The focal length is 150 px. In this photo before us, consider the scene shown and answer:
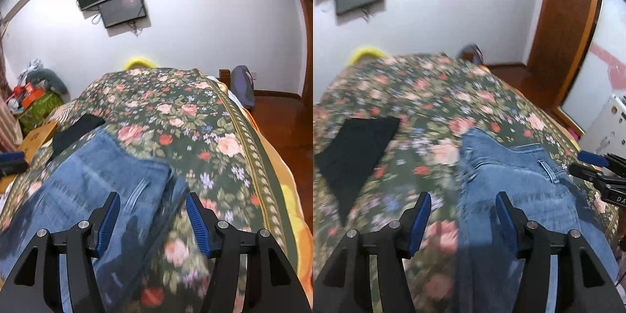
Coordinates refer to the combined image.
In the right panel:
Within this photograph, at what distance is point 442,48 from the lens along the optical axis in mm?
1237

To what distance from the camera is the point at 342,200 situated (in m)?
0.217

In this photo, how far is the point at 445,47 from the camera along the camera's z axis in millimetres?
1246

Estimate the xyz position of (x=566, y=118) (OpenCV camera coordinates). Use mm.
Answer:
(933, -363, 1209)

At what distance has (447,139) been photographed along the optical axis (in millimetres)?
278

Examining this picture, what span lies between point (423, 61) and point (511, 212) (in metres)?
0.631

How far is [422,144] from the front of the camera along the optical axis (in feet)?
0.837

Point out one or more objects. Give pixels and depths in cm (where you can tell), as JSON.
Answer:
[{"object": "floral bedspread", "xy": [423, 116], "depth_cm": 30.5}, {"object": "white appliance", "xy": [612, 131]}, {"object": "blue jeans", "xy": [515, 186]}, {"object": "folded black garment", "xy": [356, 151], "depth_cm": 29.2}]

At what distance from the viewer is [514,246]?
0.071 meters

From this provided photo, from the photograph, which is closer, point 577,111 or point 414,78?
point 414,78

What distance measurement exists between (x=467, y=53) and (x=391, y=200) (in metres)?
0.955

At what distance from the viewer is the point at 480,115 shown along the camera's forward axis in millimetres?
347

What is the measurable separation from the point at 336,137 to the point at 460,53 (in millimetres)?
1544

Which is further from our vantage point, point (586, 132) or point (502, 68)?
point (502, 68)

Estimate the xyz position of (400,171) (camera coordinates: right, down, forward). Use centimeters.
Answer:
(-10.8, 2.3, 22.2)

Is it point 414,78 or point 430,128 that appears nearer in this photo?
point 430,128

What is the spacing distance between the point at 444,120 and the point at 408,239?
11.11 inches

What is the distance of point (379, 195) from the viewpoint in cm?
19.3
